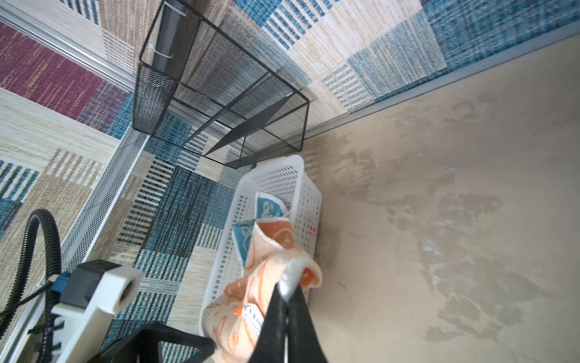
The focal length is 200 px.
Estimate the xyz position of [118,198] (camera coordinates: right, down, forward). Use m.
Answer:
(-0.426, 0.047, 0.518)

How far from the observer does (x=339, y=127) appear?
1.608ft

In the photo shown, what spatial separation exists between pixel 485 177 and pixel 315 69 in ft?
1.089

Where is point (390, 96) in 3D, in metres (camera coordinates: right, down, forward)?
(0.216, -0.161, 0.427)

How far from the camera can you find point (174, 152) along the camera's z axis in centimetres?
67.0

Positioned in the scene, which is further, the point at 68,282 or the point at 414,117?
the point at 414,117

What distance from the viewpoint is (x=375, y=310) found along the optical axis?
0.946 ft

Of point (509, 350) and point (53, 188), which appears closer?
point (509, 350)

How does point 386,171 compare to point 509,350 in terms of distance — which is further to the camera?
point 386,171

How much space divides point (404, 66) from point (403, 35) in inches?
2.22

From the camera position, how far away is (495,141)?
25.4cm

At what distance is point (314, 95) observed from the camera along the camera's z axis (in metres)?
0.490

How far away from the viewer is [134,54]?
0.507 meters

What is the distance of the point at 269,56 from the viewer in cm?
42.9

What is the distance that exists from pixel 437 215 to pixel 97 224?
69.8cm

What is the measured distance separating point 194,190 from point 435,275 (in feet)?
2.209

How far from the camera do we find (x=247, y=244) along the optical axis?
46.5 cm

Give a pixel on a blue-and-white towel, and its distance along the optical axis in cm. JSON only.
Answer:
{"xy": [266, 207], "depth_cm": 55.6}
